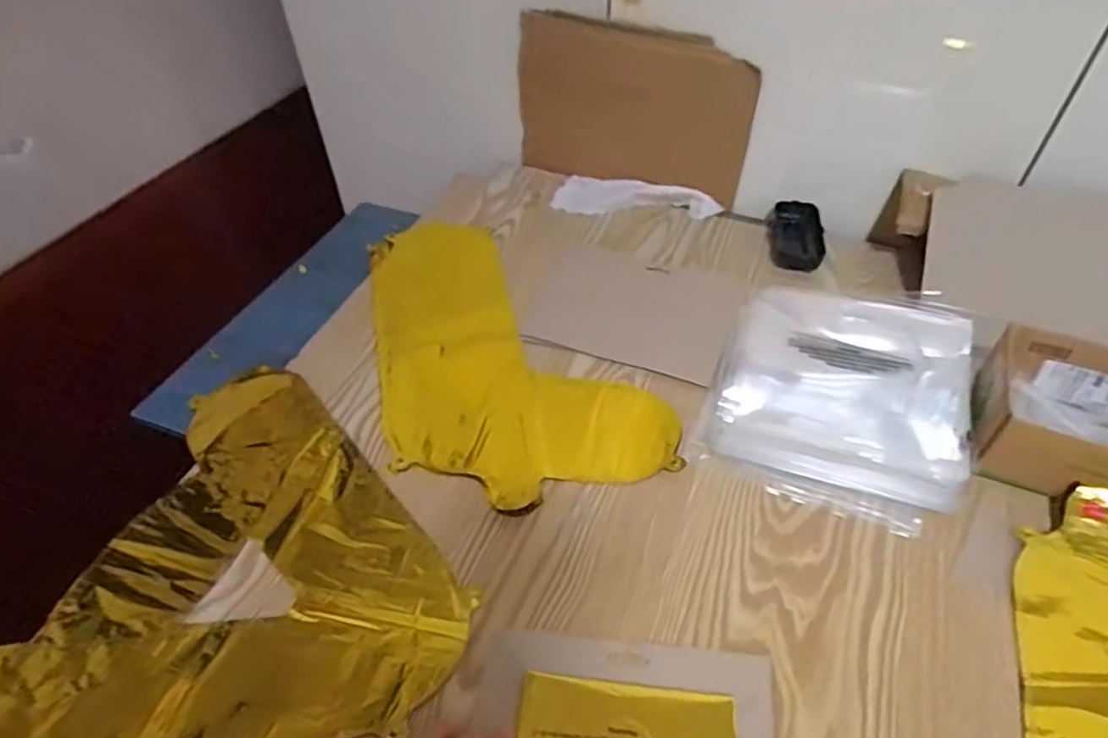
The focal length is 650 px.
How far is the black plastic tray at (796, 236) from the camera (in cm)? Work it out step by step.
Edges: (797, 200), (797, 272)
Actual size ~ 8.2 cm
Size in the image = 272 - 200 = 72 px
Distance = focal length * actual size / size in the image = 650 * 8.2 / 72 = 74.0 cm
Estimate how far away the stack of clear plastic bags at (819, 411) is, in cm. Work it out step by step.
Edges: (703, 415), (971, 415)
Actual size ~ 25.1 cm
Size in the image = 971 - 703 = 268 px
Distance = focal length * actual size / size in the image = 650 * 25.1 / 268 = 60.9 cm
